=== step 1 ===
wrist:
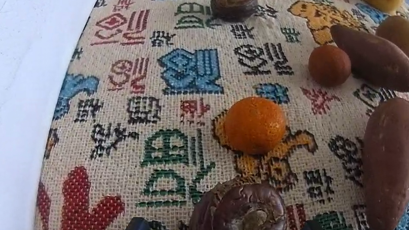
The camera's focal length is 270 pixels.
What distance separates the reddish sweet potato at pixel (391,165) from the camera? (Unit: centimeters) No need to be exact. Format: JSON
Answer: {"result_cm": 12}
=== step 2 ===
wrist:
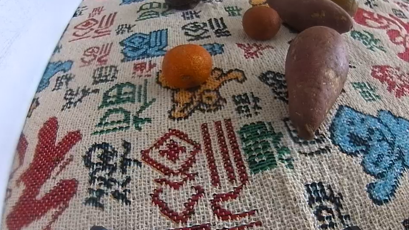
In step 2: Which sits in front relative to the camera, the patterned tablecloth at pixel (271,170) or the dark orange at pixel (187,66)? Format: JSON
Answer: {"result": "patterned tablecloth"}
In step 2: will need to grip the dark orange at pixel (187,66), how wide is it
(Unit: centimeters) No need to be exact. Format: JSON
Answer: {"result_cm": 3}
